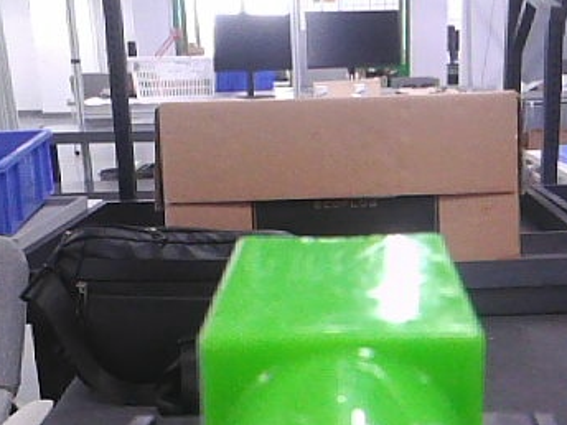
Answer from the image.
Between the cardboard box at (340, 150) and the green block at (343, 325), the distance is 94 cm.
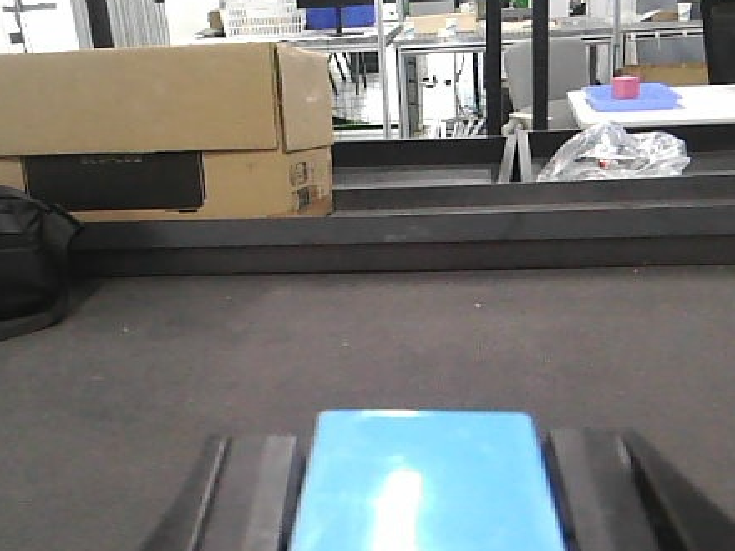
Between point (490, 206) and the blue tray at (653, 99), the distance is 122 cm.
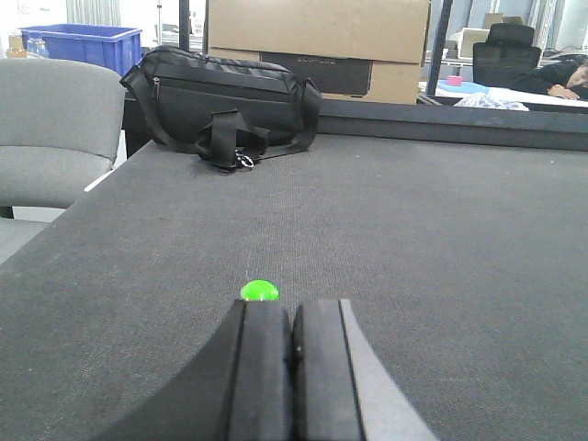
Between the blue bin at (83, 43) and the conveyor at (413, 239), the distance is 135 cm.
